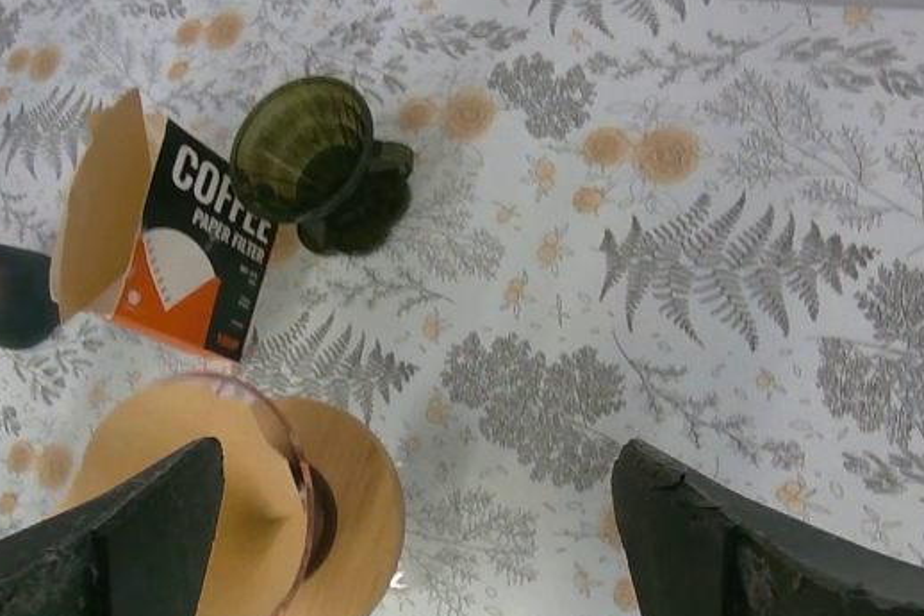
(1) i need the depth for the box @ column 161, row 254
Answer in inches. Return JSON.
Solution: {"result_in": 17.7}
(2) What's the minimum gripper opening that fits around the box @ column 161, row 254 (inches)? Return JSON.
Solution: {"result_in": 5.8}
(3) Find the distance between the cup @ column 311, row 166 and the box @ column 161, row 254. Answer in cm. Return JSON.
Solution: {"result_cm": 13.1}
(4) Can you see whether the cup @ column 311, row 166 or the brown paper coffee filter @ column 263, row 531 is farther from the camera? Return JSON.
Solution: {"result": "cup"}
